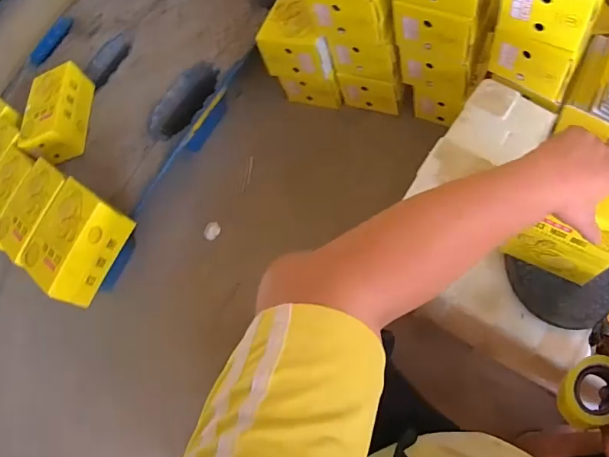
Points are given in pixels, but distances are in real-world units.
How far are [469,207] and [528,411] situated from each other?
26.25 inches

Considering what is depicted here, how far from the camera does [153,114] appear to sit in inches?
45.74

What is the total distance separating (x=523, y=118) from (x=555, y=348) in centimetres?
43.0

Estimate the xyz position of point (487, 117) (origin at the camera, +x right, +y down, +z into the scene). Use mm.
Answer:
(330, -205, 796)

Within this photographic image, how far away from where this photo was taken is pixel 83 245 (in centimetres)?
93.4

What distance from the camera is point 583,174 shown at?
410 millimetres

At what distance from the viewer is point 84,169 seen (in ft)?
3.88

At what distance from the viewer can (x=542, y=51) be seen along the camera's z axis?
694 mm

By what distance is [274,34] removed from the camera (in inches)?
39.23

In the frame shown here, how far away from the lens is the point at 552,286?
659 millimetres

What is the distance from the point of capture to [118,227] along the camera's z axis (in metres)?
1.00

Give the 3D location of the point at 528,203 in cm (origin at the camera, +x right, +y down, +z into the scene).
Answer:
(20.1, -2.3, 38.8)

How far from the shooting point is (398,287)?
1.121 ft

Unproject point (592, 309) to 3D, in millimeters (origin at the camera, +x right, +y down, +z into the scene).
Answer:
(453, 130, 635)

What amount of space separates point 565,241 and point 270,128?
2.781 feet
